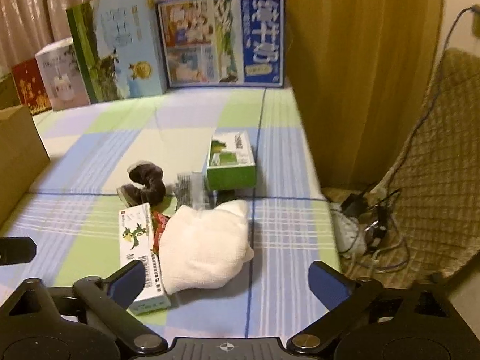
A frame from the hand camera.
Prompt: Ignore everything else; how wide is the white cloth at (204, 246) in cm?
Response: Looks like 8.6 cm.

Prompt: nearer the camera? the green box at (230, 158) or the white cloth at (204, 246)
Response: the white cloth

